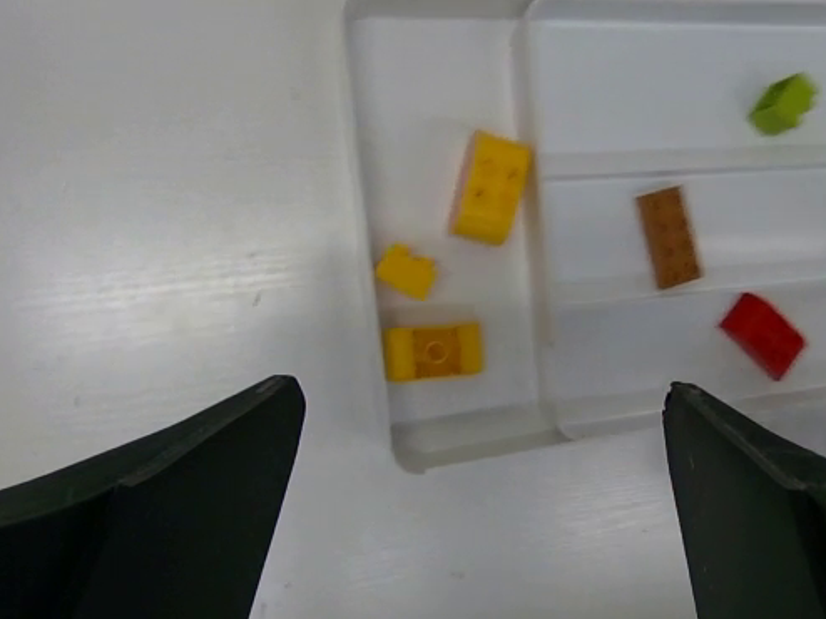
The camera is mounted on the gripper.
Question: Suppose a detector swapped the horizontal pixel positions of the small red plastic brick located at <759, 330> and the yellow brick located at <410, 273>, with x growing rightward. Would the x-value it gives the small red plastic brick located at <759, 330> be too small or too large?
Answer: too small

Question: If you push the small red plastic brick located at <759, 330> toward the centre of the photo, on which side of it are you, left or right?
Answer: right

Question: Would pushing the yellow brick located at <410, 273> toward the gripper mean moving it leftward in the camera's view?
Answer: no

